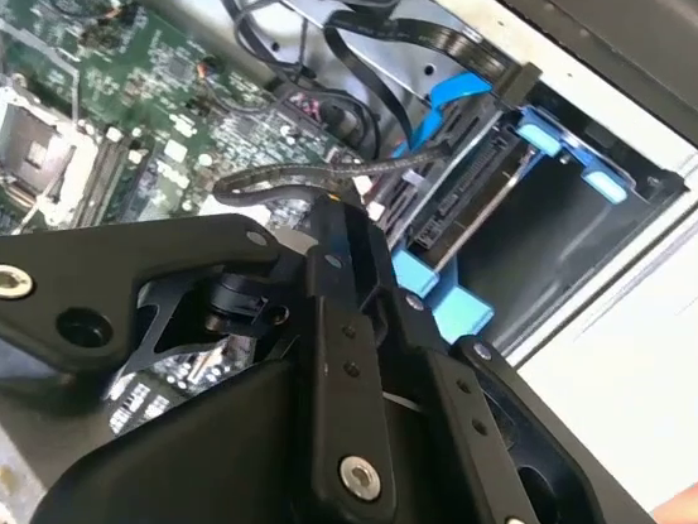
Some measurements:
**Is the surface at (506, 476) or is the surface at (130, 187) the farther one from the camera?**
surface at (130, 187)

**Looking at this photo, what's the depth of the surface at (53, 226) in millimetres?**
403

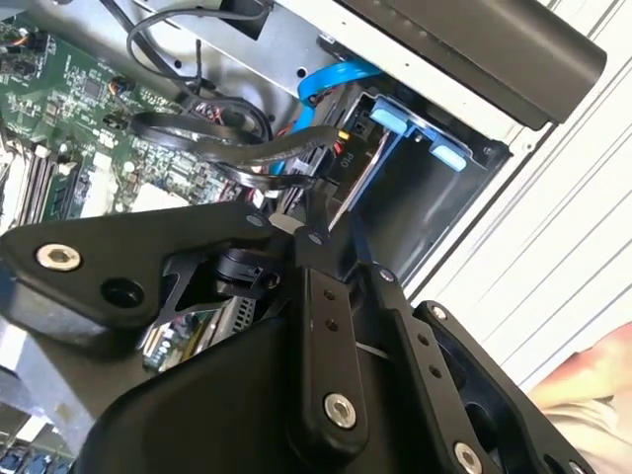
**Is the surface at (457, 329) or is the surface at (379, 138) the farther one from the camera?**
surface at (379, 138)

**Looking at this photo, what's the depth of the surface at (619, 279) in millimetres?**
373

